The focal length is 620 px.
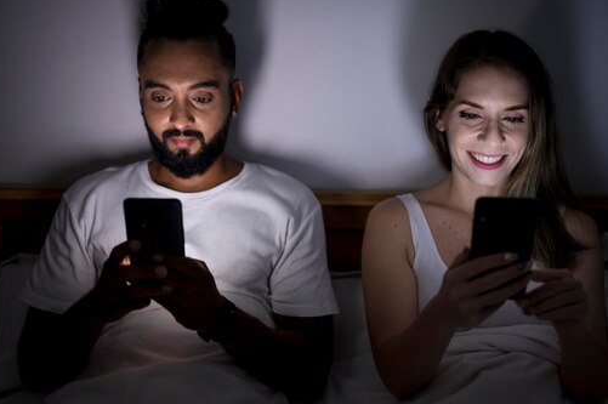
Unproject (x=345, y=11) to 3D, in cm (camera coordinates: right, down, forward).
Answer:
(11, -51, 167)

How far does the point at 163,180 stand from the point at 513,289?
84 centimetres

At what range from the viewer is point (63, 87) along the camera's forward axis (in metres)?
1.73

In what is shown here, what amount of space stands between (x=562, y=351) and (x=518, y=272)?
29 cm

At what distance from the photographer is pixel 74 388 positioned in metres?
1.20

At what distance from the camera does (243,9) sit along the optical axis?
167 cm

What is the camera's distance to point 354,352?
1.48 meters

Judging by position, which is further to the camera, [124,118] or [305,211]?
[124,118]

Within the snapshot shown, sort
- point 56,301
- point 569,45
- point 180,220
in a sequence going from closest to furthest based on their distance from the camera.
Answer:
point 180,220 → point 56,301 → point 569,45

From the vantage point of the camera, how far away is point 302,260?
1.39 meters

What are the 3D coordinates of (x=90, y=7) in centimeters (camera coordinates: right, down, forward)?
(-57, -52, 170)

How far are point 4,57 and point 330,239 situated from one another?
102cm

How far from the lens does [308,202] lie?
4.79 feet

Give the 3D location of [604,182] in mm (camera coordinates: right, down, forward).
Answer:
(861, -56, 1754)

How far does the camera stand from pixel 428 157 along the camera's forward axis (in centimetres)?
174

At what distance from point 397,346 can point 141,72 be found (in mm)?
808

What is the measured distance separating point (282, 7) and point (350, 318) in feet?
2.75

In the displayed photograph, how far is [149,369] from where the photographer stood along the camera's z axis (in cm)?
122

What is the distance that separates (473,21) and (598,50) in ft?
1.17

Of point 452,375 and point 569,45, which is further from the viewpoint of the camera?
point 569,45

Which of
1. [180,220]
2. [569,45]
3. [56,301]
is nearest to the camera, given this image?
[180,220]

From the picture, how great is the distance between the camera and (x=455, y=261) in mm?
1044
